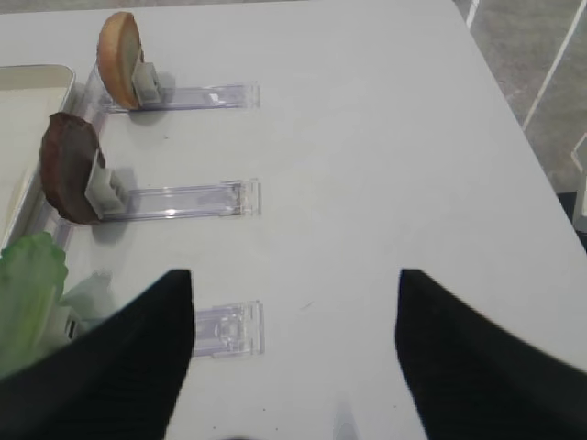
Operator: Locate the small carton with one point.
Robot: There isn't a small carton in this view.
